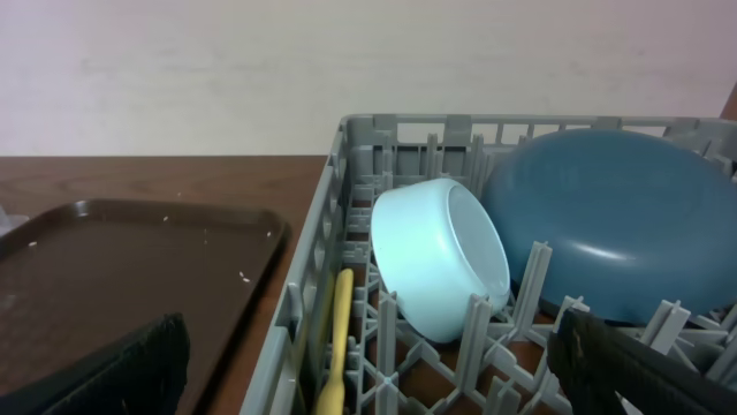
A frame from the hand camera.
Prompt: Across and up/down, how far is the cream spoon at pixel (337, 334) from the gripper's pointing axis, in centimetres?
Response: left: 2.0 cm, then down: 12.5 cm

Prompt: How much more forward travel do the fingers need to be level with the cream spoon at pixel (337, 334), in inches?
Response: 5.3 in

